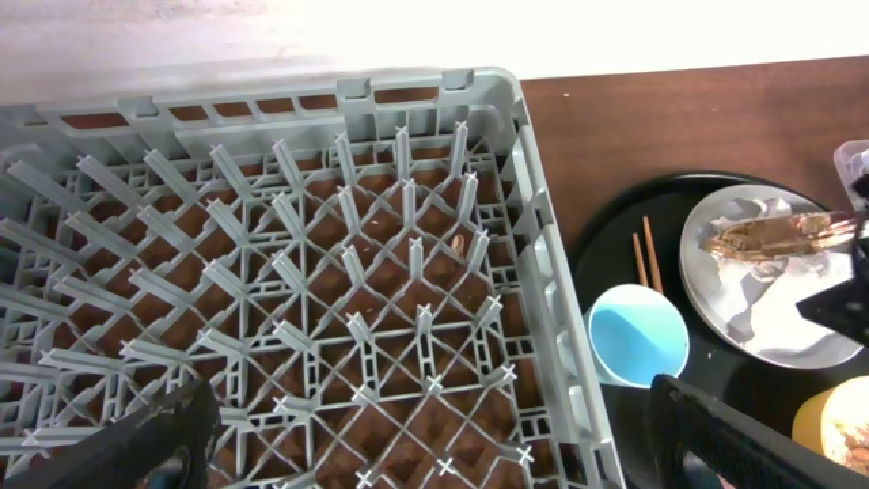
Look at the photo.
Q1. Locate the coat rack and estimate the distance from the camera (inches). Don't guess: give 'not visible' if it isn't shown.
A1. not visible

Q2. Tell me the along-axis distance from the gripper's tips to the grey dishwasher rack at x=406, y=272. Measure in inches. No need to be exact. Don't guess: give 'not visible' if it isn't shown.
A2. 12 in

